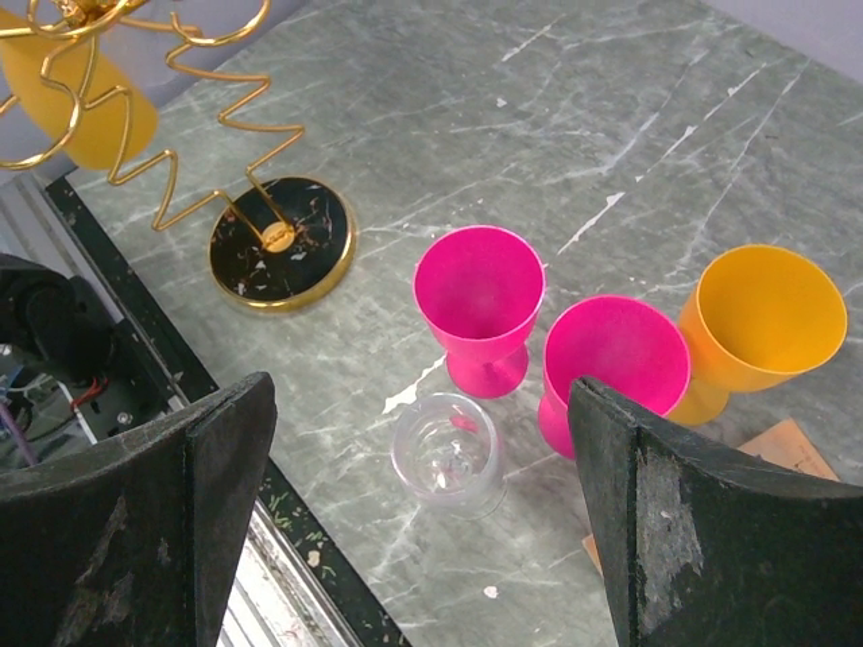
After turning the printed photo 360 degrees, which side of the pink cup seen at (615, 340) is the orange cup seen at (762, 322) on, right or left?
right
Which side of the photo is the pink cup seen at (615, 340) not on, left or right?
left
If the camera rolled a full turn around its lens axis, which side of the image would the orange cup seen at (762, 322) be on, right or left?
right
